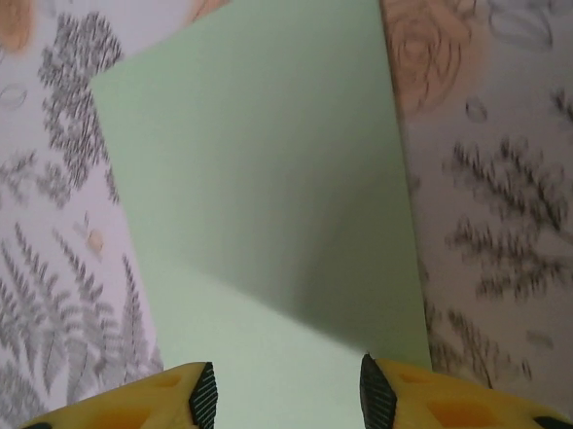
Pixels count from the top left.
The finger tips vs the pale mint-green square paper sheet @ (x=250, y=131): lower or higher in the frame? In the frame, the finger tips appear lower than the pale mint-green square paper sheet @ (x=250, y=131).
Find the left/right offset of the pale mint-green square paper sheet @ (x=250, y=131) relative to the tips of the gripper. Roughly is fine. That's 1 cm left.
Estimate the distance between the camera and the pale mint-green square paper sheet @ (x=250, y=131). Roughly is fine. Estimated at 10 cm.
